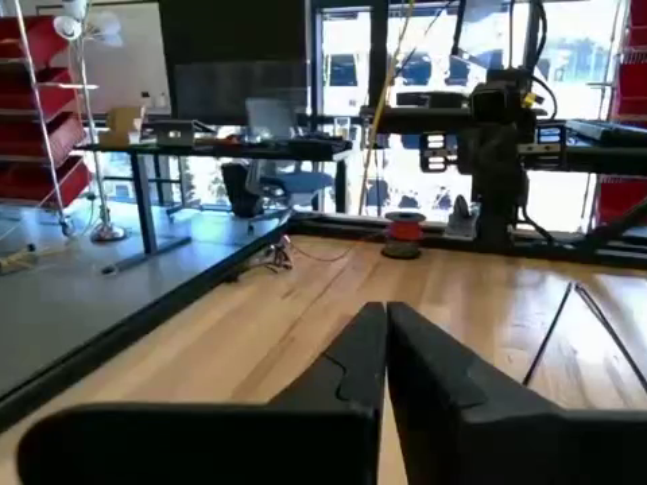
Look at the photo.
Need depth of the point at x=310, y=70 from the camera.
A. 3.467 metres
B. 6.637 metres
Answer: A
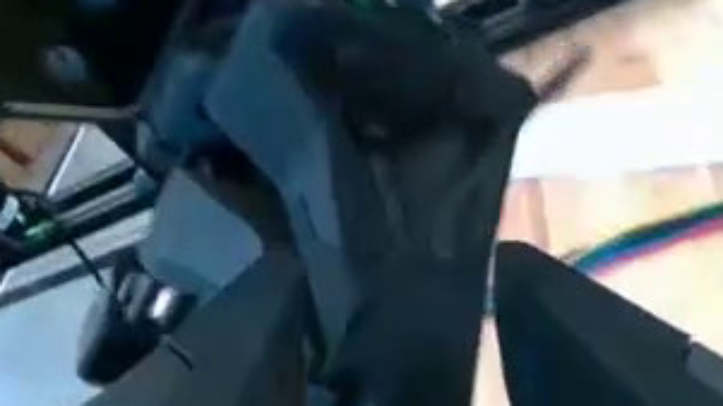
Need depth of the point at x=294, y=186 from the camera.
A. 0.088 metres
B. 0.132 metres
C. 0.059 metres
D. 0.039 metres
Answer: B
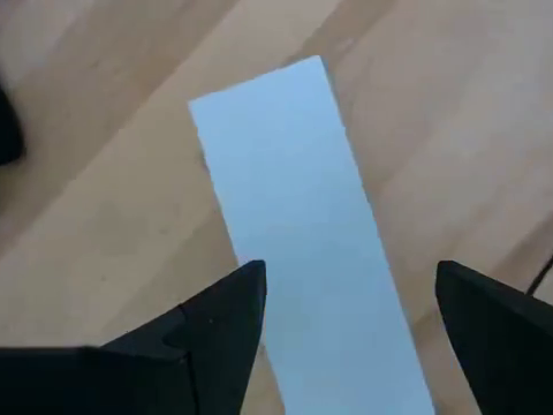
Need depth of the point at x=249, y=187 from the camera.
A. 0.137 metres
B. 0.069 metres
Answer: A
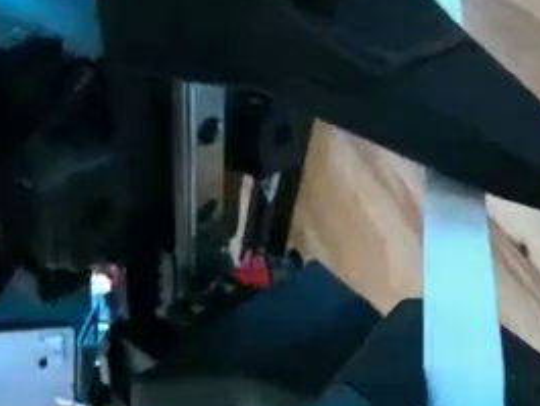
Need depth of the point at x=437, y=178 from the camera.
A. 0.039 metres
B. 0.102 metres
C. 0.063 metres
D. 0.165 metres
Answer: B
